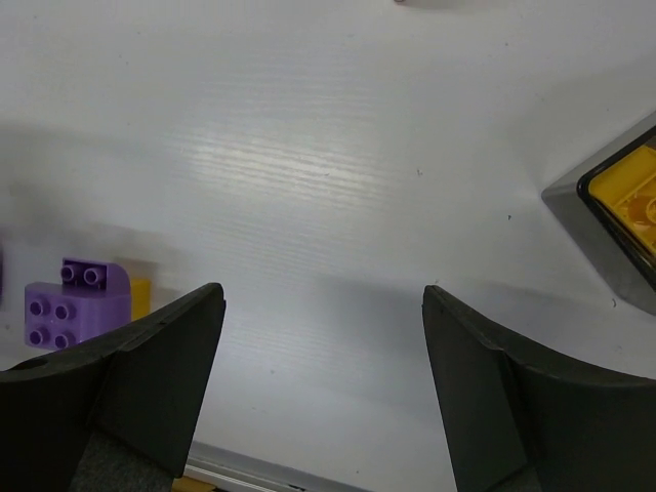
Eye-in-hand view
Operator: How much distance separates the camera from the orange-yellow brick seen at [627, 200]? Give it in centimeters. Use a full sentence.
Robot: The depth of the orange-yellow brick seen at [627, 200] is 18.6 centimeters.
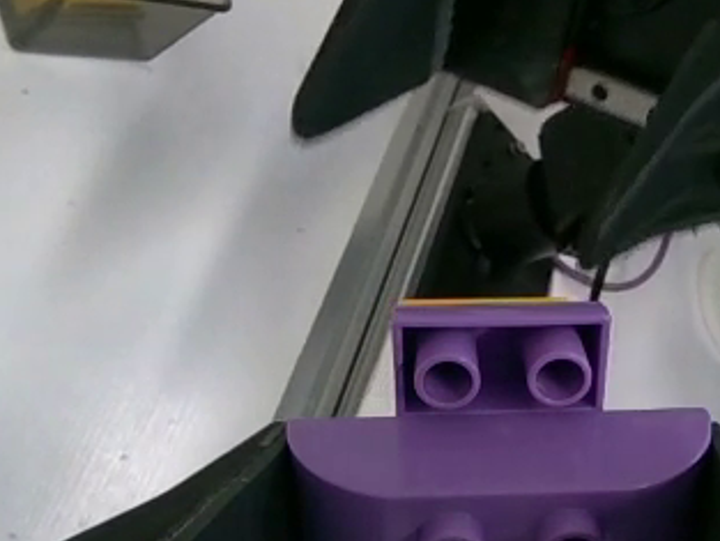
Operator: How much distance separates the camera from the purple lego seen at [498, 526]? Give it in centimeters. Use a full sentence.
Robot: The depth of the purple lego seen at [498, 526] is 11.7 centimeters.
